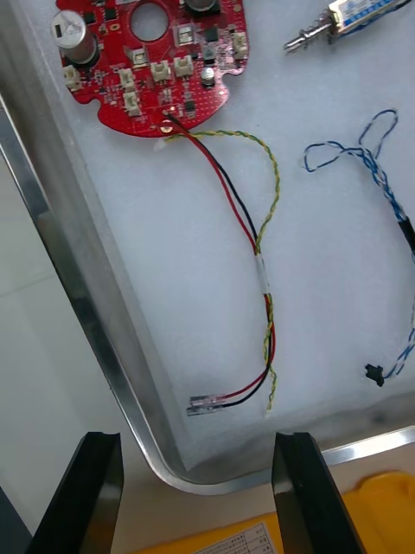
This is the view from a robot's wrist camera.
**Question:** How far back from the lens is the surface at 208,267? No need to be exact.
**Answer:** Estimated at 0.20m.

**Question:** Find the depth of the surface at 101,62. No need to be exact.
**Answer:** I'd estimate 0.16m.

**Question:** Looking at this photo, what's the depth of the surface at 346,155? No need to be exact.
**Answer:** Estimated at 0.18m.

